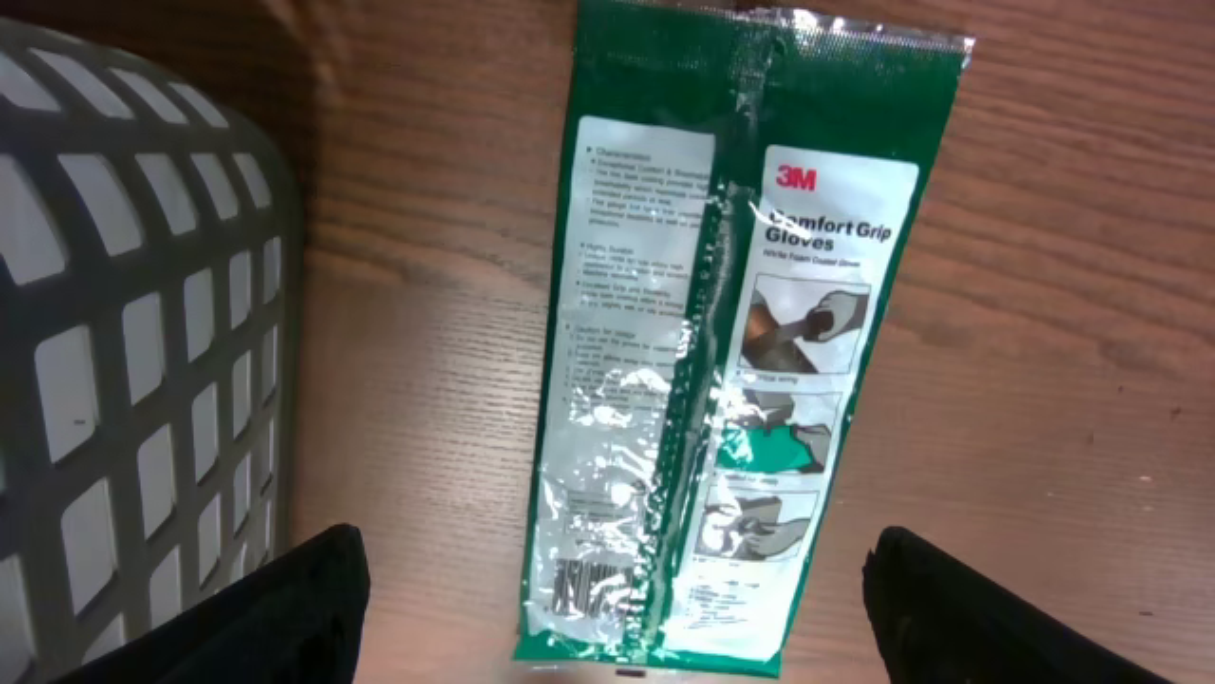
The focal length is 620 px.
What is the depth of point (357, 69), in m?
0.224
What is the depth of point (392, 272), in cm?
25.1
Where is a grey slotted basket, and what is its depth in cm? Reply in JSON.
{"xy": [154, 217], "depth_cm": 13.6}
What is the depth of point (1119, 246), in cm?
24.9
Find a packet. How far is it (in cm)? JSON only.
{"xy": [756, 116], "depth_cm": 22.5}
